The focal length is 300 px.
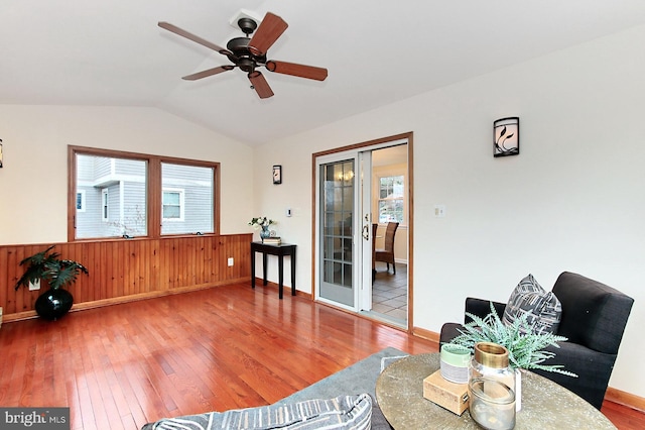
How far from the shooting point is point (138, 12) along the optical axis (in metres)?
2.14

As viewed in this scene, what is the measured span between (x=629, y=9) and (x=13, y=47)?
168 inches

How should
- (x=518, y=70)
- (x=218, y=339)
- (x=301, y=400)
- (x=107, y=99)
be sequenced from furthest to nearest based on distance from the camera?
(x=107, y=99) > (x=218, y=339) > (x=518, y=70) > (x=301, y=400)

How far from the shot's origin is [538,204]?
2.36 m

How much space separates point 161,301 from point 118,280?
2.12 ft

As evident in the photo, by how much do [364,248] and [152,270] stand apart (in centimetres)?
311

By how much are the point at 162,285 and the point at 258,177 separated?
7.53 ft

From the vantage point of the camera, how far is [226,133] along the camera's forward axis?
5.06m

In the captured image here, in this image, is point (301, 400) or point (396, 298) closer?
point (301, 400)

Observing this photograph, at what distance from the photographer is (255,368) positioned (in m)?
2.45

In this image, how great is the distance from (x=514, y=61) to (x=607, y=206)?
1279 millimetres

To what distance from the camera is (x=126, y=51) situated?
265cm

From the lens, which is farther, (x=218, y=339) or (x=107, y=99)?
(x=107, y=99)

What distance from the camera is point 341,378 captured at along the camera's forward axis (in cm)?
231

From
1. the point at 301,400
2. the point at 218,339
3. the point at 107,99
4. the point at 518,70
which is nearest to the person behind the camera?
the point at 301,400

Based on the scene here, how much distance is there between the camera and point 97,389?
217 cm

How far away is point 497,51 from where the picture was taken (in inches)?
91.7

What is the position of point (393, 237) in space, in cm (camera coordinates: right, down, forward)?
(134, 43, 571)

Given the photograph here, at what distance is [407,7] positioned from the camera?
2.03 m

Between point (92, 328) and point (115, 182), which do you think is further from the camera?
point (115, 182)

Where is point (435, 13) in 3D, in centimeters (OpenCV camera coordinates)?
(77, -136, 205)

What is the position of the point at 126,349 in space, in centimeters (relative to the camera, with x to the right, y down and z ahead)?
(-180, 123, 278)

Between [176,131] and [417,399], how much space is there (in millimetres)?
4808
